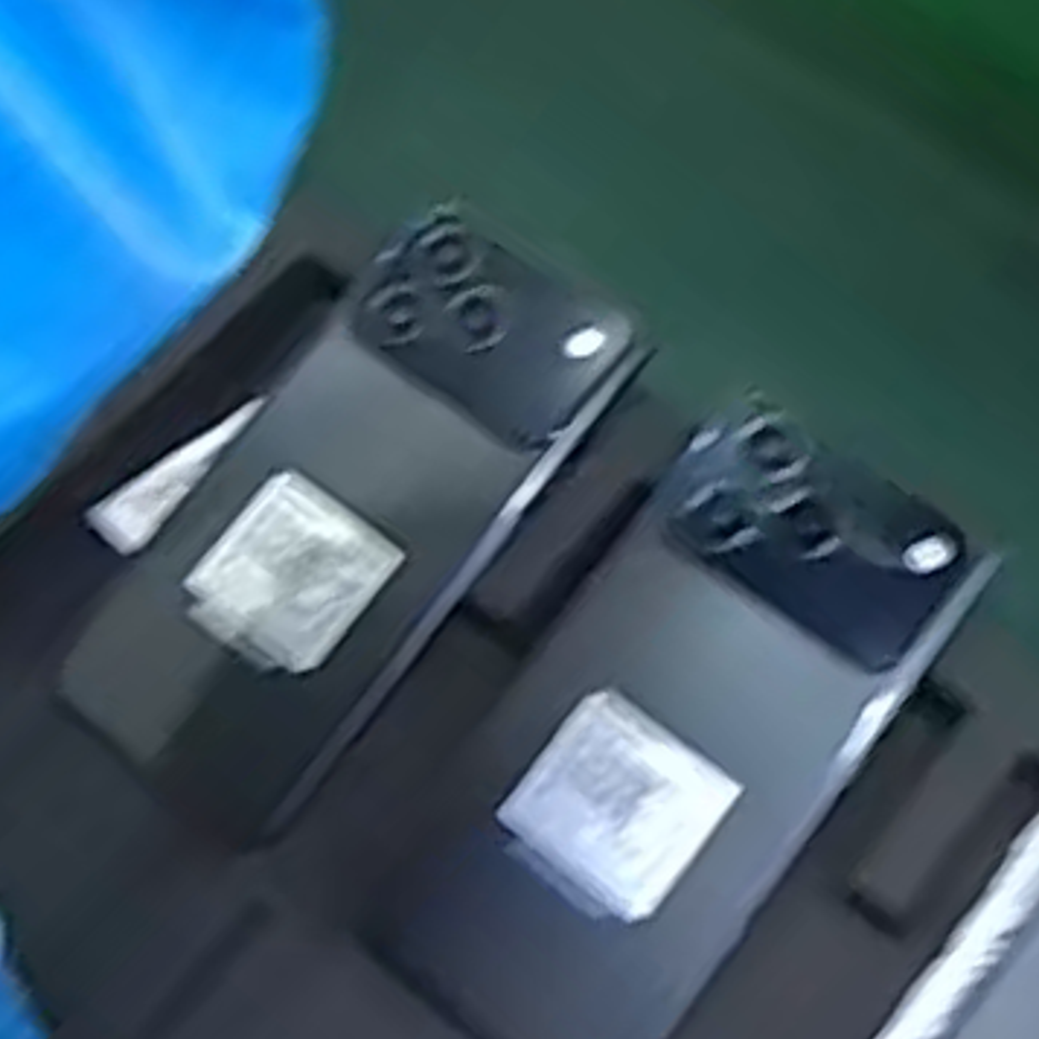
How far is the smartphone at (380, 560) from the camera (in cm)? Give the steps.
Edge pixels: (543, 264), (145, 776)
Actual size across the view: about 16.0 cm
Size in pixels = sqrt((543 - 145)^2 + (776 - 264)^2) = 648 px
Focal length: about 1690 px
Depth = focal length * actual size / size in pixels = 1690 * 16.0 / 648 = 41.7 cm
